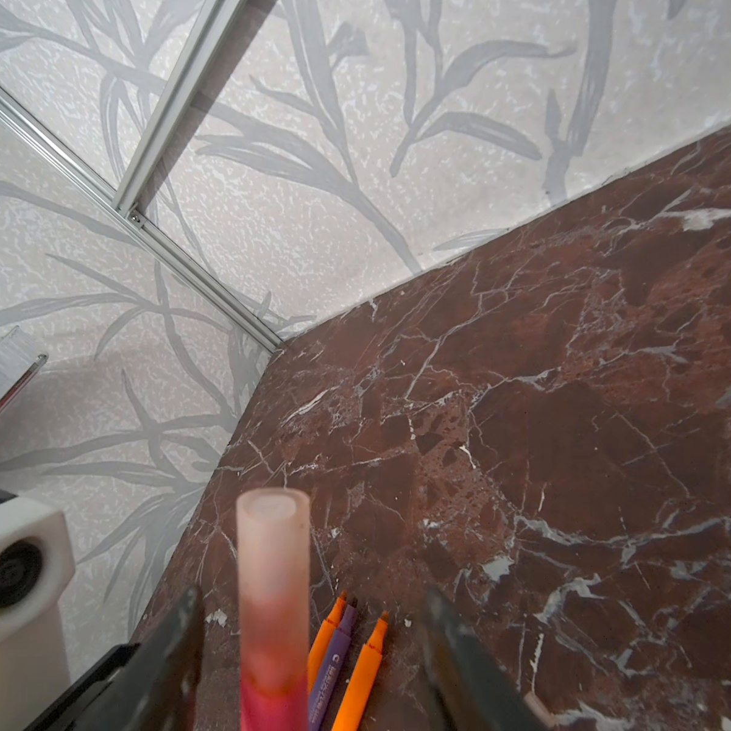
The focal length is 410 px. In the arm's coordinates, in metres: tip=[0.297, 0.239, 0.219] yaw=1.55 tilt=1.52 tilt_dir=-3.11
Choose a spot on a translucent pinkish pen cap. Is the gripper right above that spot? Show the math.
Translucent pinkish pen cap: pixel (268, 585)
Where the gripper would land: (299, 604)
Offset right in the image: about 0.007 m (measured in the arm's xy plane; from this camera angle, the point appears left of the landing spot)
Offset up in the image: about -0.005 m (measured in the arm's xy plane; from this camera angle, the point appears above the landing spot)
Image right, in the arm's axes = (cos(yaw), sin(yaw)) = (cos(1.55), sin(1.55)) = (0.021, 1.000)
Image up, in the arm's axes = (-sin(yaw), cos(yaw)) = (-1.000, 0.021)
Move = offset right * image right + offset up * image up = 0.007 * (0.021, 1.000) + (-0.005) * (-1.000, 0.021) = (0.005, 0.007) m
New position = tip + move = (0.297, 0.239) + (0.005, 0.007) = (0.302, 0.246) m
Length of the move = sqrt(0.005^2 + 0.007^2) = 0.009 m
Lined up (within 0.02 m)? 0.009 < 0.02, so yes
